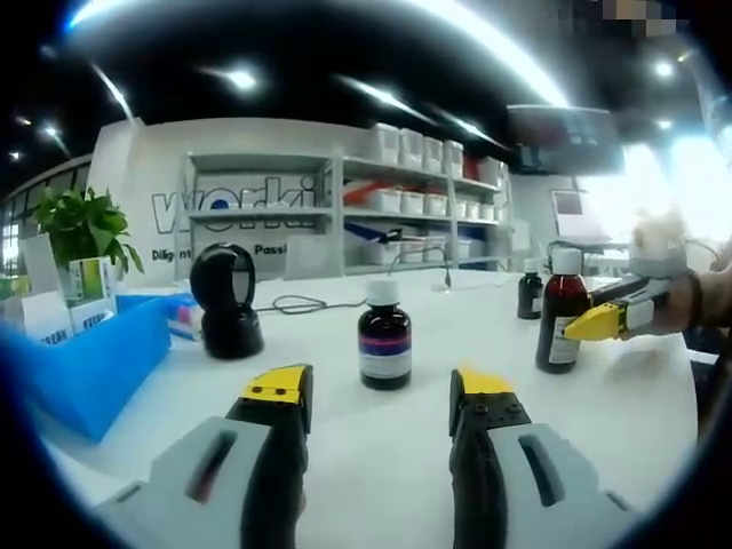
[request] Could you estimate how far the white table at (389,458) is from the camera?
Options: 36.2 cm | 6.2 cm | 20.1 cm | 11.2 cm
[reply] 11.2 cm
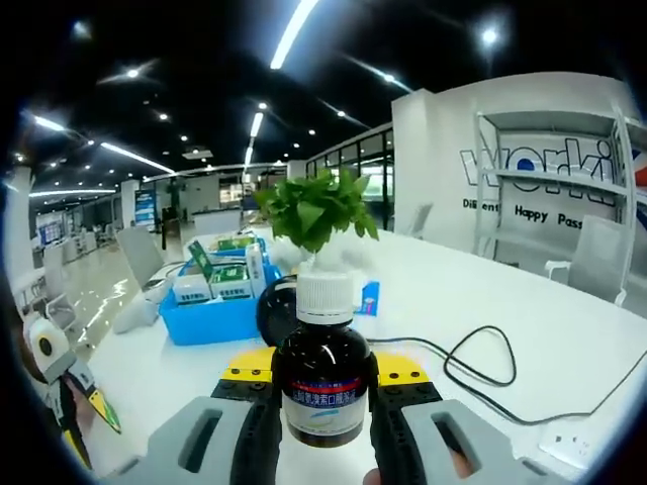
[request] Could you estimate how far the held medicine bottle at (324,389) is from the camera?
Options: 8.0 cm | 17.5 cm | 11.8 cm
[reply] 8.0 cm
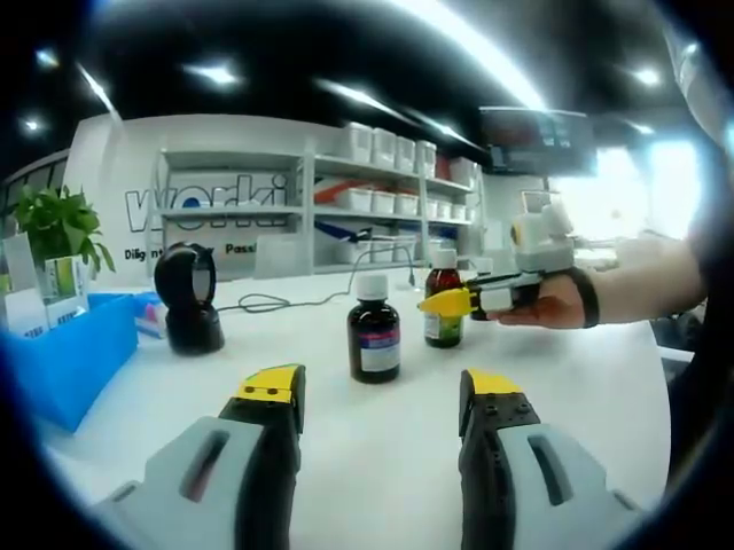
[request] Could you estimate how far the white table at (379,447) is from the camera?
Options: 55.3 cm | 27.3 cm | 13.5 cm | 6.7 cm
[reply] 13.5 cm
